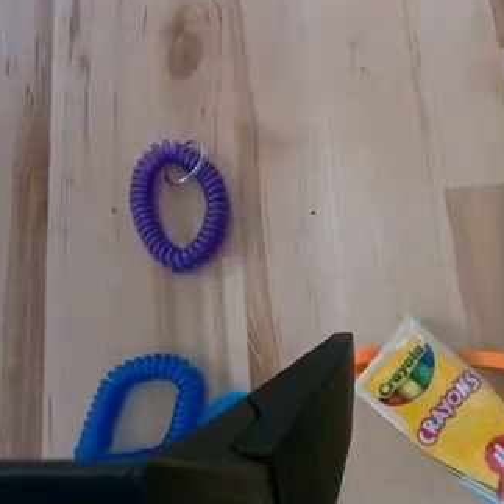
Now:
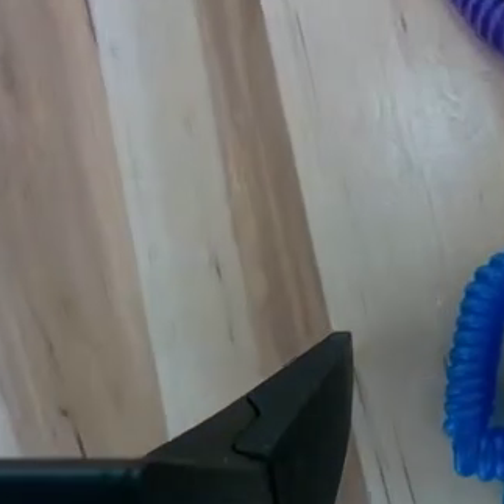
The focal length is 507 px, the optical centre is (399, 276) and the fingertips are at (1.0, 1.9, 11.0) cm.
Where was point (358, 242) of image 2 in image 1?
[68, 344]
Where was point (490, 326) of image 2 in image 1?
[109, 399]
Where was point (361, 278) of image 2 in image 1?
[65, 363]
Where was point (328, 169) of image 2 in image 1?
[62, 304]
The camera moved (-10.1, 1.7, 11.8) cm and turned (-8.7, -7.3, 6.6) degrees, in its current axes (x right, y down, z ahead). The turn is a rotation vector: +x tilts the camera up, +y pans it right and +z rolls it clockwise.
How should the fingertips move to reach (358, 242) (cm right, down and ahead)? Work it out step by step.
In image 1: (68, 344)
Lens distortion: small
With the camera's turn undone = (68, 344) rotated by (8.7, 7.3, -6.6) degrees = (162, 296)
Disparity in x = 162 - 358 = -196 px
Pixels from centre = 162 - 399 = -237 px
Depth = (focal length × move right - pixels from centre × move ahead) / disparity = (507 × (-10.1) - (-237) × 11.8) / (-196) = (-5120.7 - (-2796.6)) / (-196) = -2324.1 / (-196) = 11.9 cm
Right of the camera = (x - centre x) × depth / focal length = (358 - 399) × 11.9 / 507 = -1.0 cm
Down from the camera = (y - centre y) × depth / focal length = (242 - 276) × 11.9 / 507 = -0.8 cm
From the fingertips = (right, down, depth) - fingertips = (-1.0, -0.8, 11.9) - (1.0, 1.9, 11.0) = (-2.0, -2.7, 0.9) cm
Between the fingers? no
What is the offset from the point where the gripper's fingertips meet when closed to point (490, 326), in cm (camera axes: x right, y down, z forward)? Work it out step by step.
In image 1: (109, 399)
Lens distortion: small
With the camera's turn undone = (109, 399) rotated by (8.7, 7.3, -6.6) degrees = (206, 341)
Disparity in x = 206 - 490 = -284 px
Pixels from centre = 206 - 399 = -193 px
Depth = (focal length × move right - pixels from centre × move ahead) / disparity = (507 × (-10.1) - (-193) × 11.8) / (-284) = (-5120.7 - (-2277.4)) / (-284) = -2843.3 / (-284) = 10.0 cm
Right of the camera = (x - centre x) × depth / focal length = (490 - 399) × 10.0 / 507 = 1.8 cm
Down from the camera = (y - centre y) × depth / focal length = (326 - 276) × 10.0 / 507 = 1.0 cm
From the fingertips = (right, down, depth) - fingertips = (1.8, 1.0, 10.0) - (1.0, 1.9, 11.0) = (0.8, -0.9, -1.0) cm
Between the fingers? maybe
